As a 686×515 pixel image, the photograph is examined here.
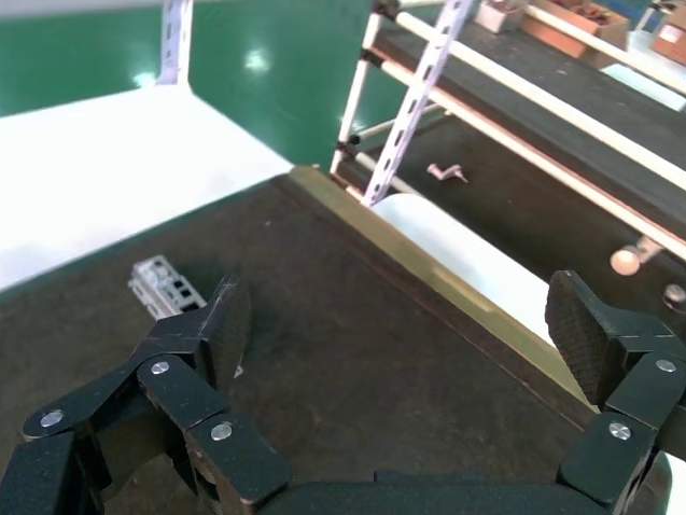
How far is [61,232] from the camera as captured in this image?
1.743ft

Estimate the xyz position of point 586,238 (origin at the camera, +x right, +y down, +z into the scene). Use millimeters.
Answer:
(766, -59, 1429)

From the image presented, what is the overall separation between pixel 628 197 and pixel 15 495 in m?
1.036

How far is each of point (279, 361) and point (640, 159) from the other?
0.827 metres

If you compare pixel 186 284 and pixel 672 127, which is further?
pixel 672 127

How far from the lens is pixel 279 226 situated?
1.666 feet

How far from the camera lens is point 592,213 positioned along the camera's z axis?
1.530m

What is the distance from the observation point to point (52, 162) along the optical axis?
22.90 inches

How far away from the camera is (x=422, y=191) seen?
1.356m

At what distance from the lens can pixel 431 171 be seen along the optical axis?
1.437 meters

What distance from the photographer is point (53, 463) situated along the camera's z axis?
0.082 metres

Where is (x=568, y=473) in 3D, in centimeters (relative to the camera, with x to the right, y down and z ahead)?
(3.6, 3.5, 7.2)

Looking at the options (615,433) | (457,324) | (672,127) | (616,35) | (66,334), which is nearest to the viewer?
(615,433)

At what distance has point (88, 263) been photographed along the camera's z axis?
415 millimetres

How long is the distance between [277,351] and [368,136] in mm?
1101

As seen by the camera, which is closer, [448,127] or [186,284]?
[186,284]

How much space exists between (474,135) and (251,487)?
172.0cm

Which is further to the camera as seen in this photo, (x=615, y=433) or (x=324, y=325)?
(x=324, y=325)

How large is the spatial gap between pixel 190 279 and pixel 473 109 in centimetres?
82.3

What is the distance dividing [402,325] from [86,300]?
276mm

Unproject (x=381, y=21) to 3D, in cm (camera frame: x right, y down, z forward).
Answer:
(9.1, -54.8, 108.5)

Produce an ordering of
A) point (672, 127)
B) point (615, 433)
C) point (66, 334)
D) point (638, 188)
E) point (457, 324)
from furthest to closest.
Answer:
point (672, 127)
point (638, 188)
point (457, 324)
point (66, 334)
point (615, 433)

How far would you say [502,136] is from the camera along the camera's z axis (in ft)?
3.326
